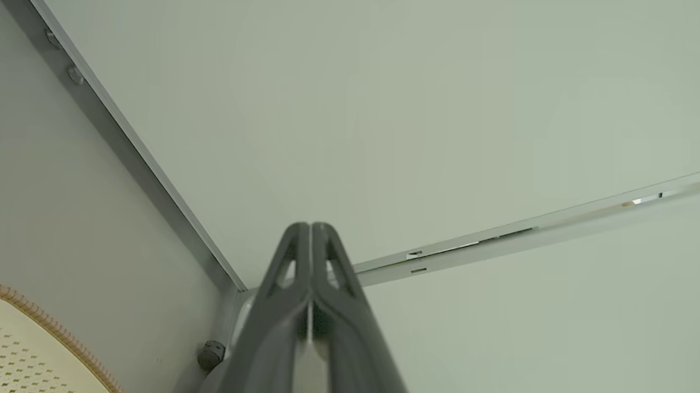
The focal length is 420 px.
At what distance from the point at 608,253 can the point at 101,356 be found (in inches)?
39.77

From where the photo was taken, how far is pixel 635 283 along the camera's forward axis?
3.258 ft

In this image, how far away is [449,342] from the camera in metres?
1.108

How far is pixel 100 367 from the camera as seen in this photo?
1.380ft

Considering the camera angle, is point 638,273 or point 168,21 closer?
point 168,21

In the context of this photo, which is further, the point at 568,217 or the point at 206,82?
the point at 568,217

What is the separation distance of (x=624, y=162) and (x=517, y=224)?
21.4 centimetres

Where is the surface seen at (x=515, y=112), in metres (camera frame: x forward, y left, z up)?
(0.750, -0.281, 0.142)

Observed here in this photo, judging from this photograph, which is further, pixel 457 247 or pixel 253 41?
pixel 457 247

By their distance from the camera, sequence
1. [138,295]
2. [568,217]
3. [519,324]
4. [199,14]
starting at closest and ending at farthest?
[199,14] < [138,295] < [568,217] < [519,324]

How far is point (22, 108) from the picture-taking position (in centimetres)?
58.8

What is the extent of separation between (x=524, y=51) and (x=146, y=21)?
0.595 meters

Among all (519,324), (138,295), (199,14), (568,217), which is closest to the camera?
(199,14)

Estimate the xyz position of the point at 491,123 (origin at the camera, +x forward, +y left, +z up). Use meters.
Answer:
(0.761, -0.244, 0.126)

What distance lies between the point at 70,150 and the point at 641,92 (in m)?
0.966

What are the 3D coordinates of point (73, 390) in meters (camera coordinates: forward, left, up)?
(0.424, 0.315, -0.224)

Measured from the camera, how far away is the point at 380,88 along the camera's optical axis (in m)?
0.711

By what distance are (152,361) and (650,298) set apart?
3.609 feet

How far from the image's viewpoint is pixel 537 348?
112.2 centimetres

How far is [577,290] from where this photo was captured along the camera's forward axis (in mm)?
1003

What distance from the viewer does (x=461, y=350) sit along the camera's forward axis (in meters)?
1.124

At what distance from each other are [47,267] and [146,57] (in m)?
0.368

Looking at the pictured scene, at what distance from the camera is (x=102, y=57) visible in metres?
0.648
